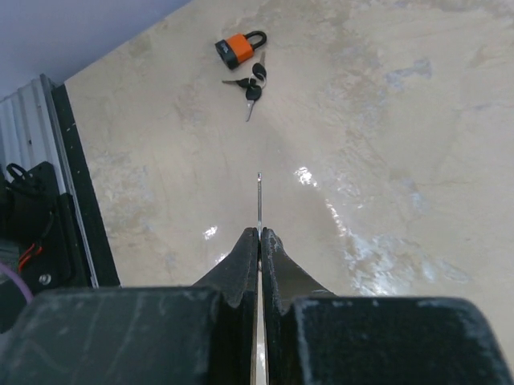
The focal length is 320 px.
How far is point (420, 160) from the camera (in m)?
0.345
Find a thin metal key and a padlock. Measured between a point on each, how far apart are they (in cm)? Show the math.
Thin metal key: at (254, 92), depth: about 42.9 cm
Padlock: at (234, 50), depth: about 44.3 cm
Offset across the image: about 7.1 cm
Depth offset = 44.3 - 42.9 = 1.4 cm
Distance = sqrt(offset across the image^2 + depth offset^2) = sqrt(7.1^2 + 1.4^2) = 7.2 cm
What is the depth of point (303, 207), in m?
0.360
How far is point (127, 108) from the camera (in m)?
0.487
